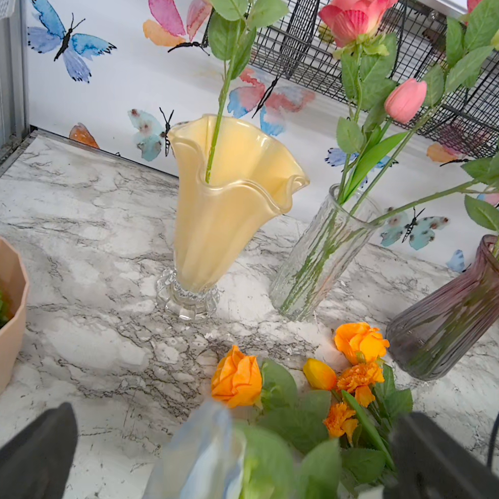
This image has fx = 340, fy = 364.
Question: Which side of the pink rose seen at 351,16, right or left from the camera's view, can a gripper come in from sideways with no risk of bumping the orange rose seen at 236,382?
Answer: Right

Question: After a horizontal flip of this frame, like a selfie preview, where would the pink rose seen at 351,16 appear: right or left?
Answer: Left

Question: Plotting raw top-origin pixel (x, y) centers on a standard y-up chart, which point sits nearer the chart's top, the pink rose seen at 351,16 or the yellow ruffled vase?
Answer: The yellow ruffled vase

Question: Which is safer from a crop that removes the top part of the photo, the pink rose seen at 351,16 or the orange rose seen at 236,382?
Answer: The orange rose

